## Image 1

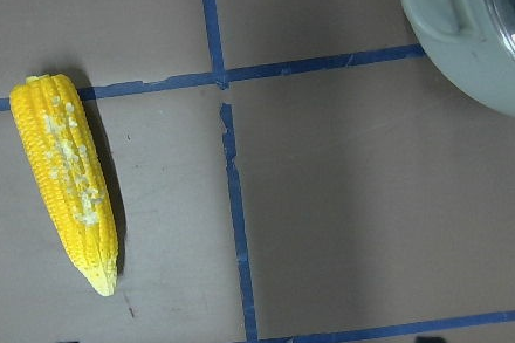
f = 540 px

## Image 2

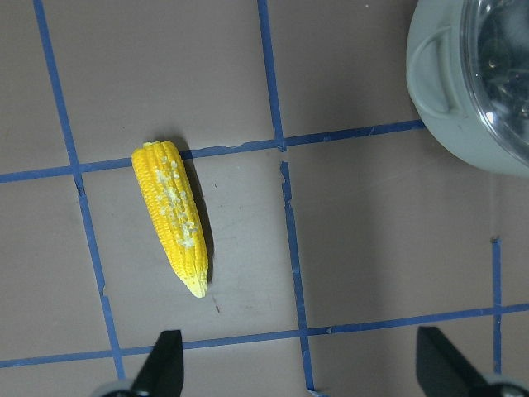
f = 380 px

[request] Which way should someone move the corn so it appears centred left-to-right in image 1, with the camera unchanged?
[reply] right
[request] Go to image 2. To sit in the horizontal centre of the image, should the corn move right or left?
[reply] right
